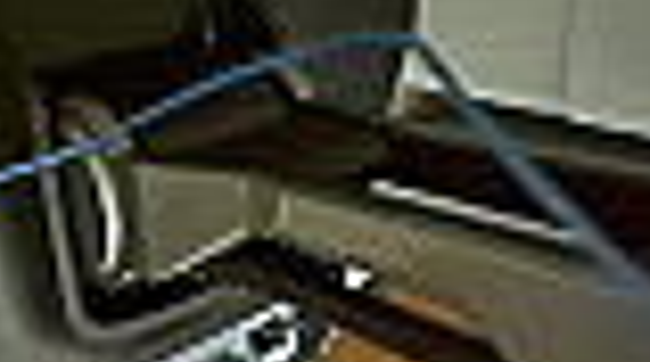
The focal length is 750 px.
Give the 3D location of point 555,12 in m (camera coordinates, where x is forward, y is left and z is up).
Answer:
(1.000, -0.277, 0.207)

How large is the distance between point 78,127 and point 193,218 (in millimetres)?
93

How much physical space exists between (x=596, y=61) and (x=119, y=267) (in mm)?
731

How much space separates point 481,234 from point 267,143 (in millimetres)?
183

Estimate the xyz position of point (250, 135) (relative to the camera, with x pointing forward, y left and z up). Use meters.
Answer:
(0.428, 0.043, 0.026)

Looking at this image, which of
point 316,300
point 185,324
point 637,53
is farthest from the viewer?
point 637,53

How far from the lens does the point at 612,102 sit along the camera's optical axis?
38.00 inches

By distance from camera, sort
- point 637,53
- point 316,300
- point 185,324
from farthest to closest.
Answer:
point 637,53, point 185,324, point 316,300

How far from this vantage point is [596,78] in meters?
0.990

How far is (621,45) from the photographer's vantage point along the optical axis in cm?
96.4

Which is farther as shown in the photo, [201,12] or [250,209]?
[201,12]

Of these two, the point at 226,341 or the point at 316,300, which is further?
the point at 226,341

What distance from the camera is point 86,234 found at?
1.470ft

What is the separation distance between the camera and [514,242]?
0.249 metres

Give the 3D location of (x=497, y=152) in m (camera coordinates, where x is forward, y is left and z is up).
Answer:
(0.272, -0.058, 0.009)

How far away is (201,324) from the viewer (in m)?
0.579

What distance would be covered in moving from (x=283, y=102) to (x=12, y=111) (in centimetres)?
17.1

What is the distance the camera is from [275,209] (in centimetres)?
35.0

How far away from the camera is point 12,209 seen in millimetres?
447

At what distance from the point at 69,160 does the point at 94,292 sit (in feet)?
0.363

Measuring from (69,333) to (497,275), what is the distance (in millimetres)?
339

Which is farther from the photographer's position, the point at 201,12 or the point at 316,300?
the point at 201,12

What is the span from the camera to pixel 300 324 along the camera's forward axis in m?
0.662
